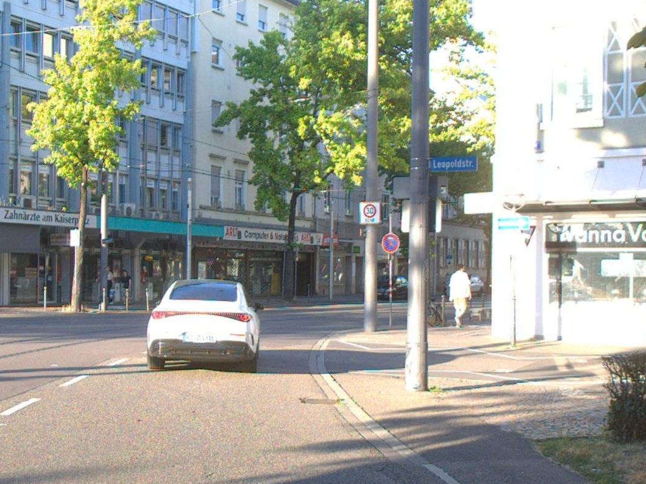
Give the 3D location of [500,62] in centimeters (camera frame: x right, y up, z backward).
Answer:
(463, 448, -2682)

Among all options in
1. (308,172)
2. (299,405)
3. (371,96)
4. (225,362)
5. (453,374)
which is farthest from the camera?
(308,172)

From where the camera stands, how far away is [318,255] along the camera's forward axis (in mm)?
68079

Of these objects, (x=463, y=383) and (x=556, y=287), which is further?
(x=556, y=287)

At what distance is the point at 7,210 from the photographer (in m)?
38.9

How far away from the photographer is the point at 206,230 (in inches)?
2049

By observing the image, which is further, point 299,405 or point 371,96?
point 371,96

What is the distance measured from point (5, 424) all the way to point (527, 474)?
5244mm

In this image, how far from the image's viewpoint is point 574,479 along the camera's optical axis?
7.85 meters

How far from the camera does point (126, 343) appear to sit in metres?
22.1

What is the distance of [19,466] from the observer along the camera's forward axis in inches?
304

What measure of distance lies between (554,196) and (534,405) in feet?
46.6

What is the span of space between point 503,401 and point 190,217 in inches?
1452

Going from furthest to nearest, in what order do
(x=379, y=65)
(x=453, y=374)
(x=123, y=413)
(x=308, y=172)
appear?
1. (x=308, y=172)
2. (x=379, y=65)
3. (x=453, y=374)
4. (x=123, y=413)

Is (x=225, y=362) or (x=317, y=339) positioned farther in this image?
(x=317, y=339)

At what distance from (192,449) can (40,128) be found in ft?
106

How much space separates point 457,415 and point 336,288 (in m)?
59.2

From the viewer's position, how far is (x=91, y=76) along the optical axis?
132ft

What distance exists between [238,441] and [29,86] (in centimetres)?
3765

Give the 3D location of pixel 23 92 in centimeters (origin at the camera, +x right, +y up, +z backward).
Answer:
(-1341, 640, -4364)

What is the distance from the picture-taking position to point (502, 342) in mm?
25093

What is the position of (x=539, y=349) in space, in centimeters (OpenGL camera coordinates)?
(503, -239, -2362)

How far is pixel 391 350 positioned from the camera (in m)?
22.9
